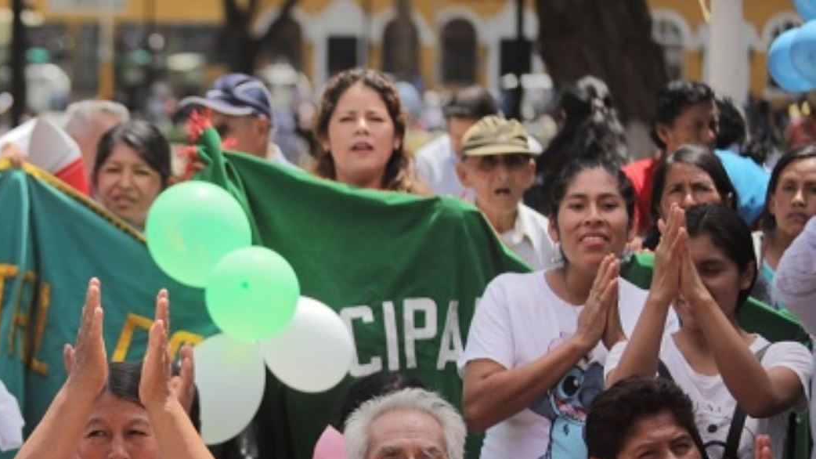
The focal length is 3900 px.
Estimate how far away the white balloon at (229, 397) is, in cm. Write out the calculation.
Opposite edges: (218, 334), (227, 441)
True span ~ 28.2 cm
Span in the image = sqrt((227 - 218)**2 + (441 - 334)**2) = 107 px
Depth = focal length * true span / span in the image = 3900 * 28.2 / 107 = 1027.9 cm
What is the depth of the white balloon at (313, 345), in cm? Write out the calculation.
Opposite edges: (340, 316), (282, 383)
True span ~ 23.3 cm
Span in the image = sqrt((340 - 282)**2 + (383 - 316)**2) = 89 px
Depth = focal length * true span / span in the image = 3900 * 23.3 / 89 = 1021.0 cm
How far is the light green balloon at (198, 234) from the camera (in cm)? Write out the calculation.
Opposite edges: (157, 265), (232, 195)
True span ~ 27.4 cm
Span in the image = sqrt((232 - 157)**2 + (265 - 195)**2) = 103 px
Depth = focal length * true span / span in the image = 3900 * 27.4 / 103 = 1037.5 cm
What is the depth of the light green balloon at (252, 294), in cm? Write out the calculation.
Opposite edges: (252, 245), (252, 342)
True span ~ 24.8 cm
Span in the image = 342 - 245 = 97 px
Depth = focal length * true span / span in the image = 3900 * 24.8 / 97 = 997.1 cm
